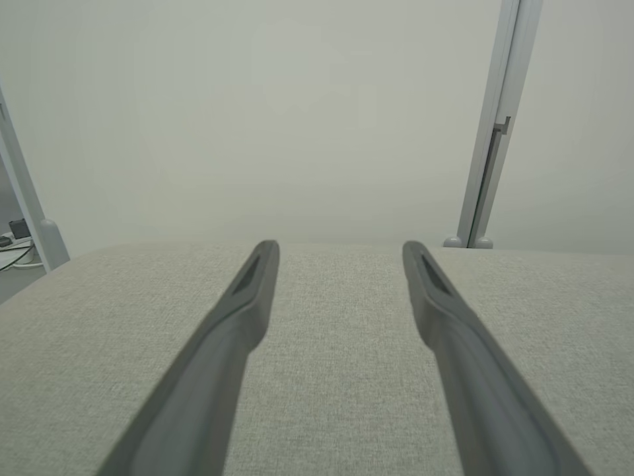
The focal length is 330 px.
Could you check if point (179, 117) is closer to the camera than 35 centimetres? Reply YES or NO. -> NO.
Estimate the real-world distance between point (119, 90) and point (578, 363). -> Around 84.4 centimetres.
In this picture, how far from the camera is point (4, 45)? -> Around 65.4 centimetres.
